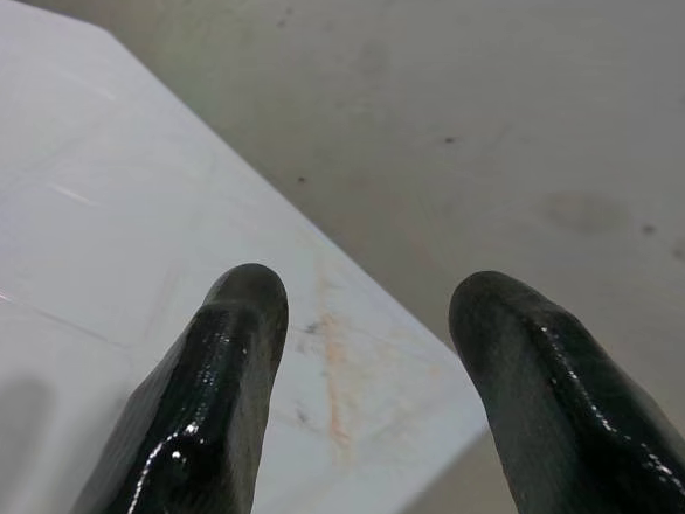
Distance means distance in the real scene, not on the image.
pixel (159, 166) ↔ pixel (74, 150) distance: 6.2 cm
pixel (223, 215) vs pixel (64, 467) nearer camera: pixel (64, 467)
point-to-point distance pixel (234, 124)–pixel (223, 215): 52.7 cm
